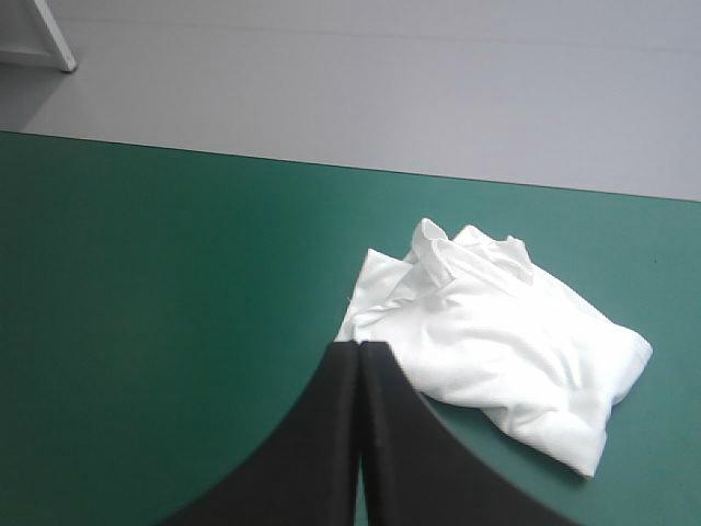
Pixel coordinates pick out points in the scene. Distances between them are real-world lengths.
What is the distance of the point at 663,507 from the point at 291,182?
52.2cm

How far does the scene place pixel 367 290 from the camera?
585 mm

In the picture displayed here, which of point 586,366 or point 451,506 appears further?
point 586,366

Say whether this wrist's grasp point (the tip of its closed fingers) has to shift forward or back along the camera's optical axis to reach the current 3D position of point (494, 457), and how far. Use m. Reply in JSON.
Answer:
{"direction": "forward", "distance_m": 0.365}

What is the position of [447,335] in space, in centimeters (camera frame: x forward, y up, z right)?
(52.2, -9.5, 9.4)

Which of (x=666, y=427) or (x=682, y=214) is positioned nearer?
(x=666, y=427)

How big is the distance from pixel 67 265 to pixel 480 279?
48.0 cm

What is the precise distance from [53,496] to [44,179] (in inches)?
17.06

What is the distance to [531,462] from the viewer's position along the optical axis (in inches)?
19.00

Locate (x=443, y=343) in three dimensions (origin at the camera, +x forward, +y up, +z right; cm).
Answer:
(52.1, -10.2, 9.0)

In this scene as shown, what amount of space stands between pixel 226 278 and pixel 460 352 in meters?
0.279

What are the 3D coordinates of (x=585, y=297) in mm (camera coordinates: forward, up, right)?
(582, -64, 252)

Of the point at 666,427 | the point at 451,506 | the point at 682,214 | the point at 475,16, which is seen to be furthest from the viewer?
the point at 475,16

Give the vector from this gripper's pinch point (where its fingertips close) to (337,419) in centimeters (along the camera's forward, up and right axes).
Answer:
(-3.6, 0.3, -0.3)

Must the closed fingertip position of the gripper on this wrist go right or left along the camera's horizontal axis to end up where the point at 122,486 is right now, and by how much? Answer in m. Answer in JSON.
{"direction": "left", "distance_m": 0.205}

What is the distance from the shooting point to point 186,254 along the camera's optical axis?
2.138 feet

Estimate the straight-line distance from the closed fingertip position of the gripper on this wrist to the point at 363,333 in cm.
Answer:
41.9

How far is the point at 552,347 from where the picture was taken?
1.689ft

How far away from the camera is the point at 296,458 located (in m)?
0.074

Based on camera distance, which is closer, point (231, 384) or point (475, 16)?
point (231, 384)

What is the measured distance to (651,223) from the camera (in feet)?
2.097

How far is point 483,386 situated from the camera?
494 millimetres

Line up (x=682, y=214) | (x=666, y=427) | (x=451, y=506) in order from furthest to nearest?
(x=682, y=214) > (x=666, y=427) > (x=451, y=506)

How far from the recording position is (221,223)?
0.679 meters

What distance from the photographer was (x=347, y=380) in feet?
0.322

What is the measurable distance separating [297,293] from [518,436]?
0.269m

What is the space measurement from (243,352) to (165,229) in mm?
209
